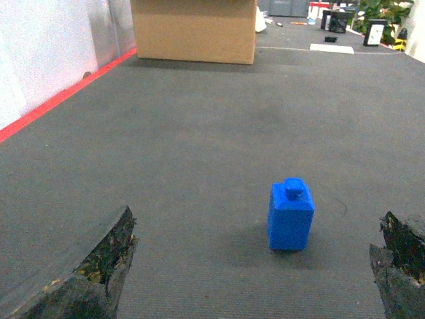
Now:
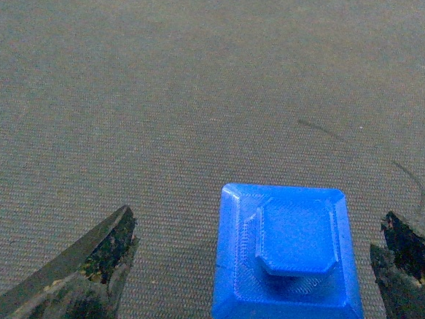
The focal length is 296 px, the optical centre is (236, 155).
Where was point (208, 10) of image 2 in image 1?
[244, 138]
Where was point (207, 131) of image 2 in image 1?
[256, 185]
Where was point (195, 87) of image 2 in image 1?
[246, 169]
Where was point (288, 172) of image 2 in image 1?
hidden
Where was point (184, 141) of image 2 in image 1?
[247, 189]
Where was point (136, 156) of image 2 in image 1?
[227, 194]
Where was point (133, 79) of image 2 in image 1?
[217, 167]
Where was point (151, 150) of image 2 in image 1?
[233, 192]
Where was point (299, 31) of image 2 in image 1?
[291, 147]
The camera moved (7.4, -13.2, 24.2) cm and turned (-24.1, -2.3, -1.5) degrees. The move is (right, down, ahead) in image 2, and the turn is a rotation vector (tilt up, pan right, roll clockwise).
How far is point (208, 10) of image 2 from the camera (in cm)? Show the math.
Same point in image 1: (244, 138)
Lens distortion: small
Without the rotation = (244, 138) rotated by (24.1, 2.3, 1.5) degrees = (260, 2)
Parallax in x = 260 - 208 = 52 px
Pixels from centre = 260 - 236 = 24 px
Depth = (focal length * move right - pixels from centre * move ahead) / parallax = (296 * 7.4 - 24 * 24.2) / 52 = (2190.4 - 580.8) / 52 = 1609.6 / 52 = 31.0 cm
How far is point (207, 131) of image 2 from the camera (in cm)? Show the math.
Same point in image 1: (256, 185)
Lens distortion: small
Without the rotation = (256, 185) rotated by (24.1, 2.3, 1.5) degrees = (270, 58)
Parallax in y = 58 - 131 = -73 px
Pixels from centre = 58 - 155 = -97 px
Depth = (focal length * move down - pixels from centre * move ahead) / parallax = (296 * (-13.2) - (-97) * 24.2) / (-73) = (-3907.2 - (-2347.4)) / (-73) = -1559.8 / (-73) = 21.4 cm
